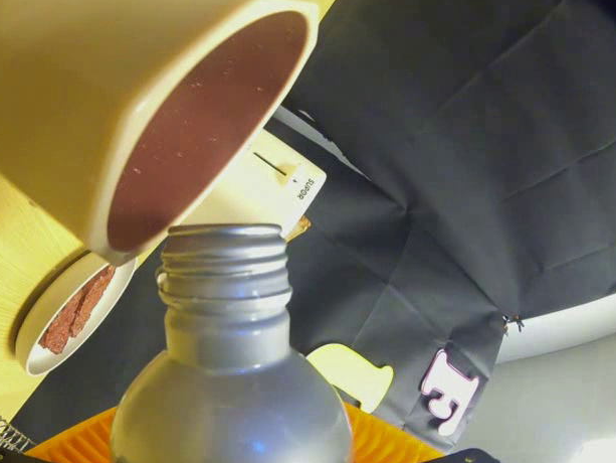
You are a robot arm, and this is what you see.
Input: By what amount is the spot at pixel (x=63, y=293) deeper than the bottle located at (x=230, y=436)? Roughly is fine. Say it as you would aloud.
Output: Seventeen centimetres
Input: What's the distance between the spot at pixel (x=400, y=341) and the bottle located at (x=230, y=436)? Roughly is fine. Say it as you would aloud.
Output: Ninety-six centimetres
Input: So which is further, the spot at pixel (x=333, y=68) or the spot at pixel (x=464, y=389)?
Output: The spot at pixel (x=464, y=389)
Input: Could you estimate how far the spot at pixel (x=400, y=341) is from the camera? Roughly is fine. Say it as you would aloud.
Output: Ninety-two centimetres
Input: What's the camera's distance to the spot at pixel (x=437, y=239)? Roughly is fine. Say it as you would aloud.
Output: One hundred sixteen centimetres
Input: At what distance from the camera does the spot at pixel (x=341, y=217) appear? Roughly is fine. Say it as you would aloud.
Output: Ninety-six centimetres
